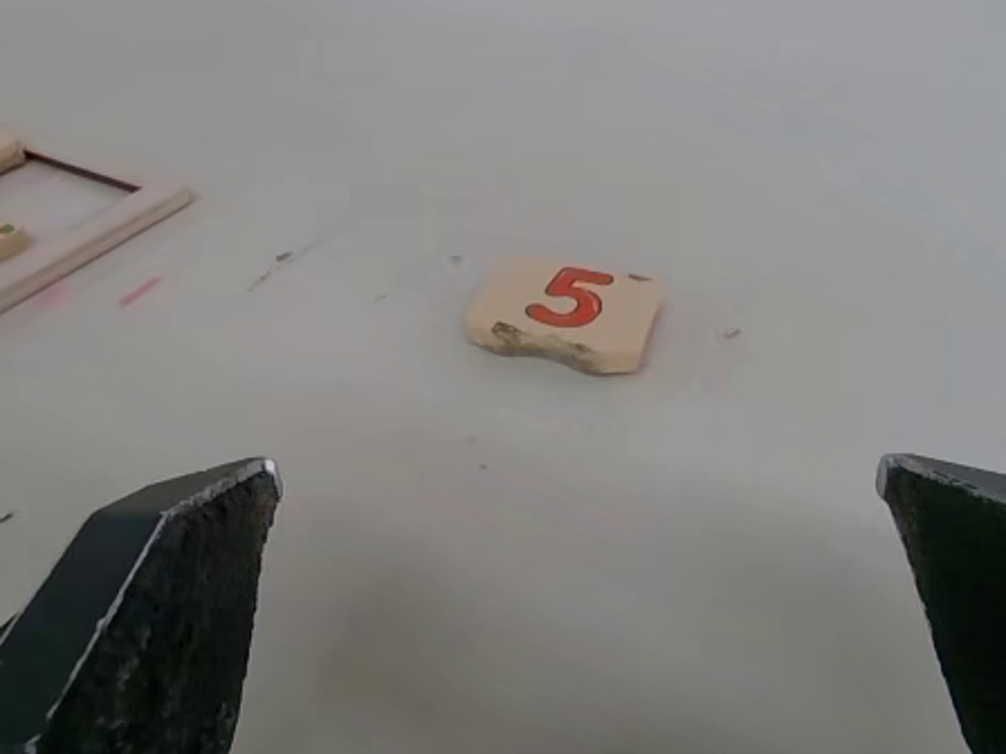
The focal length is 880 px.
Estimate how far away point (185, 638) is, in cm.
7.4
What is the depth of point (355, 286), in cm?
18.5
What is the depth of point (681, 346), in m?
0.170
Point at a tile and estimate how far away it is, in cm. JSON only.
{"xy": [580, 317], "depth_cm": 17.0}
